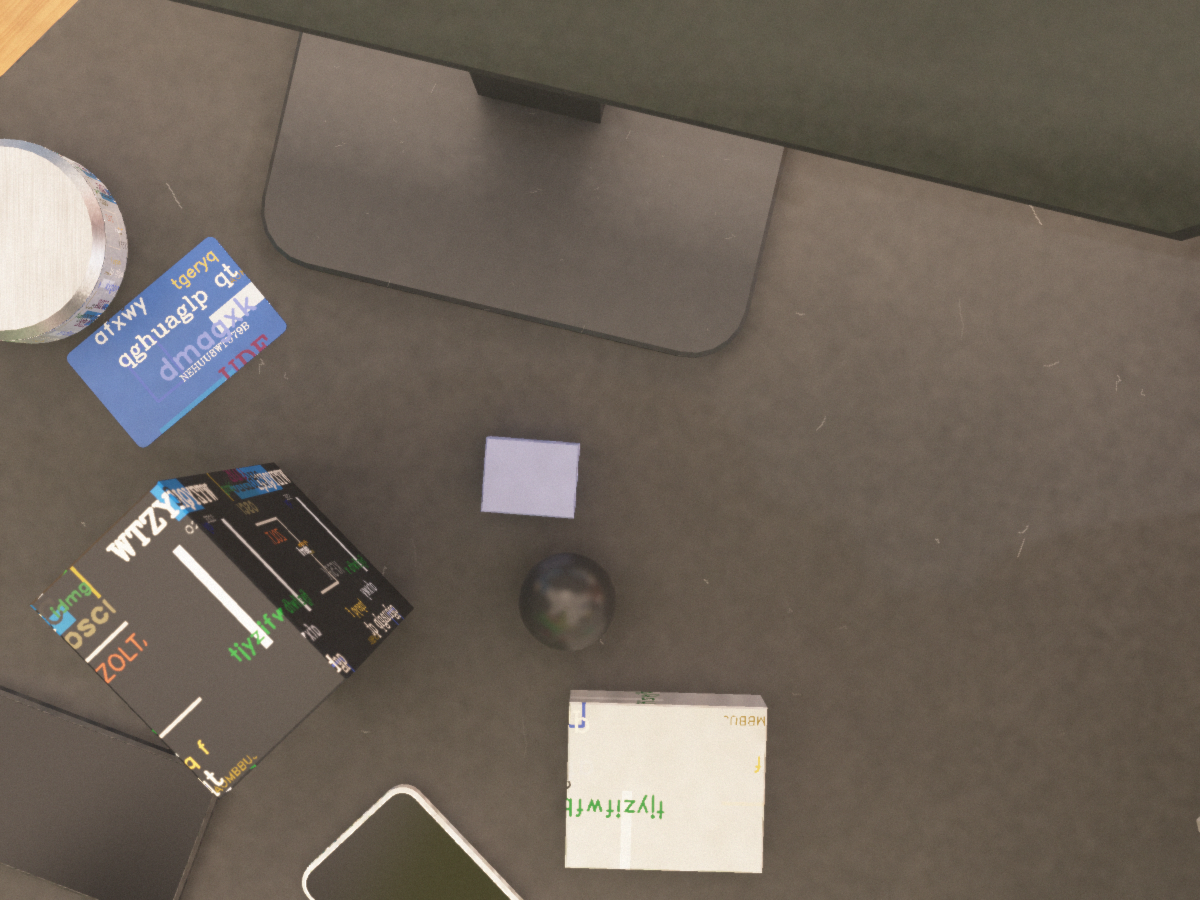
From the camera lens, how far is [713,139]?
0.587 metres

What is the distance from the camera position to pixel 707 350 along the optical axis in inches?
23.22

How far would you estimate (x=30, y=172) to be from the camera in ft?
1.846

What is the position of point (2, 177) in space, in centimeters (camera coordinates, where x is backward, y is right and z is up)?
(-56.3, -25.1, 11.4)

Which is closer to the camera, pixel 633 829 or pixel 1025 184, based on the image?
pixel 1025 184

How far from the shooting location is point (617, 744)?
1.897 ft

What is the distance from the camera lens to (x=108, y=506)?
0.602 metres

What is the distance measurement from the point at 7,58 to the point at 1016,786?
132.4cm

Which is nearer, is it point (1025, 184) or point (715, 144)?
point (1025, 184)

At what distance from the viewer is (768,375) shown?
60.0cm

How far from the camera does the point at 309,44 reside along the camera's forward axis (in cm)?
58.6

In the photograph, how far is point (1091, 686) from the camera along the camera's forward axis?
0.604m

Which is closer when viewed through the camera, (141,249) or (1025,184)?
(1025,184)

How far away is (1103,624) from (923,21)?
360 mm

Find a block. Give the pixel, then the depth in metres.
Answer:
(530,477), 0.580 metres

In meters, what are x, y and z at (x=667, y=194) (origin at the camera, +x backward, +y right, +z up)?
(-0.588, 0.030, 0.112)

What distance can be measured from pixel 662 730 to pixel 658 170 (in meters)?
0.243

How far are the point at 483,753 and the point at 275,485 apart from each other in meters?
0.153
